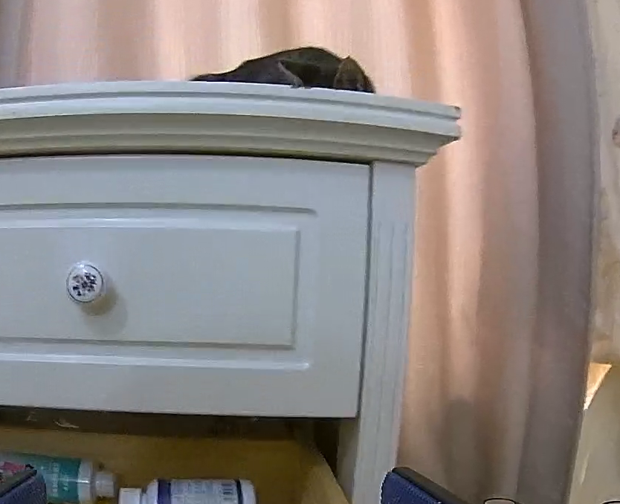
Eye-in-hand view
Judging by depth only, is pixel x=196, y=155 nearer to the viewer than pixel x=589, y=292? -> Yes
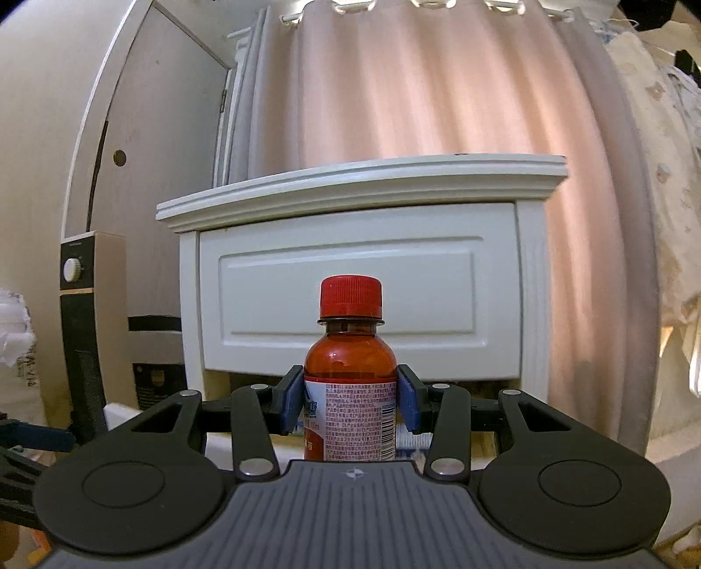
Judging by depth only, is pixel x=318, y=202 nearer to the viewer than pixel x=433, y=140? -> Yes
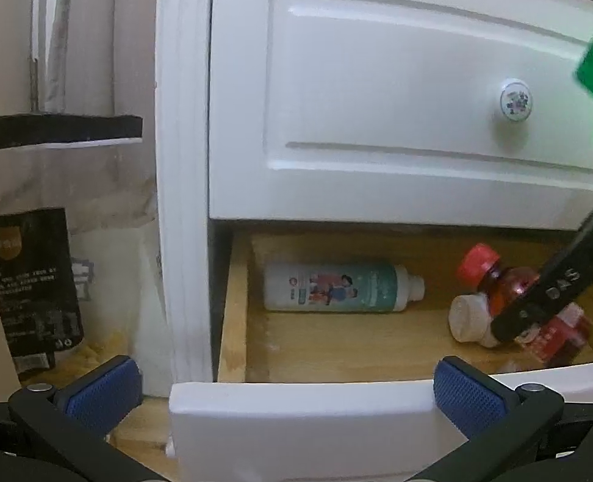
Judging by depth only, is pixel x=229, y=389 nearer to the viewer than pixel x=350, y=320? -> Yes
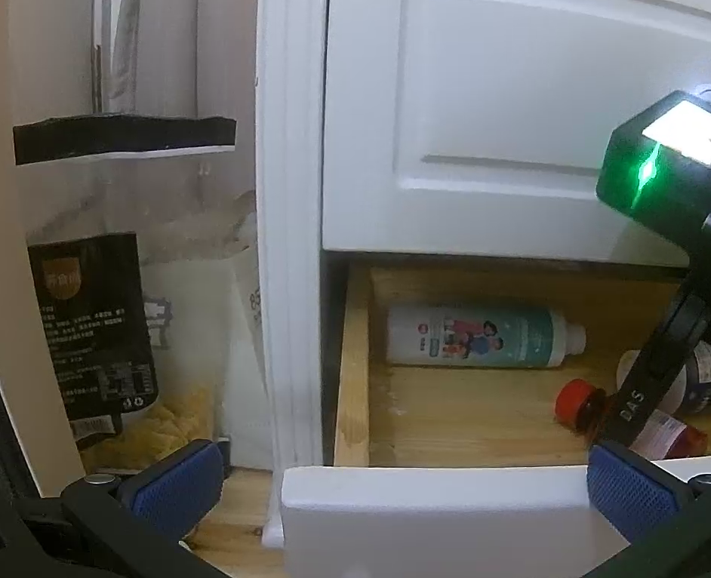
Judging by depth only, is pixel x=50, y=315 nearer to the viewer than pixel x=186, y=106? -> Yes
